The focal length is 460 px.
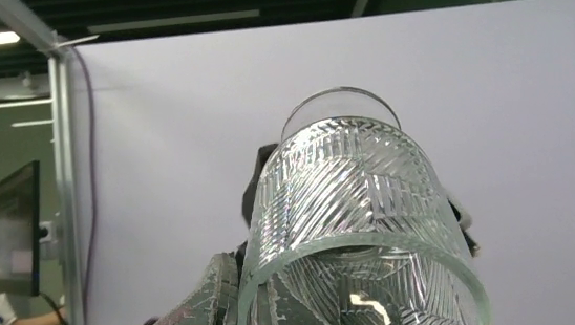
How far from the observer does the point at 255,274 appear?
0.118m

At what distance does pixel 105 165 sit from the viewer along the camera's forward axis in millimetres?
827

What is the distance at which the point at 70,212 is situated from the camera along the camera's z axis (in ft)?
2.586

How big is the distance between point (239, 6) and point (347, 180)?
2.864 m

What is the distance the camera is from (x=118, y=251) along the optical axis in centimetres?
80.1

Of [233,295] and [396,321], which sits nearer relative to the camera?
[233,295]

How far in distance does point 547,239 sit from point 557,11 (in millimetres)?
432

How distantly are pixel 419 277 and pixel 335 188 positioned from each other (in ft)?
0.149

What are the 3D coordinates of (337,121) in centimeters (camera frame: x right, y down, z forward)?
(1.6, -1.3, 15.4)

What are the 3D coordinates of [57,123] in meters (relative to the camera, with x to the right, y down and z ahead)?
(-0.423, -0.072, 0.813)

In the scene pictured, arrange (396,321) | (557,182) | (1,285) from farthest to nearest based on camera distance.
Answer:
(557,182) → (1,285) → (396,321)

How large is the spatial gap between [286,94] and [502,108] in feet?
1.308

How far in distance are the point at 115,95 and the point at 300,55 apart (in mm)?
357

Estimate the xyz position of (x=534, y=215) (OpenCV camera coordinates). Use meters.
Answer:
(0.447, 0.097, 0.840)

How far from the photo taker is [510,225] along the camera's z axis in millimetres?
835

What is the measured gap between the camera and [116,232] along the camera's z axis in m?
0.807

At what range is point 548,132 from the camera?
0.866m

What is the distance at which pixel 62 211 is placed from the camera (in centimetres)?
78.3

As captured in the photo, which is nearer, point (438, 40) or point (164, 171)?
point (164, 171)

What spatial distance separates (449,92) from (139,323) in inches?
27.95

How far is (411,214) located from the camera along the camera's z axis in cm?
11.6

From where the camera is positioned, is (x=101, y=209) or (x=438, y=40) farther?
(x=438, y=40)

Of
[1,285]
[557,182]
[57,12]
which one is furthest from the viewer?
[57,12]
